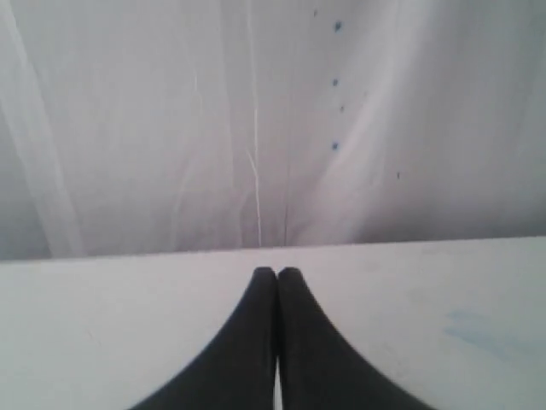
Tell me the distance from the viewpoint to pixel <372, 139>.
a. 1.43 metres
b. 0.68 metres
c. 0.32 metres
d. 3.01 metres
b.
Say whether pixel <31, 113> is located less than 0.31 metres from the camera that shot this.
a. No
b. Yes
a.
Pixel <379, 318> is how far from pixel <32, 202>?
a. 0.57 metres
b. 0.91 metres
a.
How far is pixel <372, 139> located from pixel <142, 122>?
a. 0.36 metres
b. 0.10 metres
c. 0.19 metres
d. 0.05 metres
a.
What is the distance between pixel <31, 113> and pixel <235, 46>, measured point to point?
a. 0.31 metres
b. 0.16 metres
a.
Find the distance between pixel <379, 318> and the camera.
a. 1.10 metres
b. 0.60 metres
b.
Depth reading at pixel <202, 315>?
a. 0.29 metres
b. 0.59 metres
b.
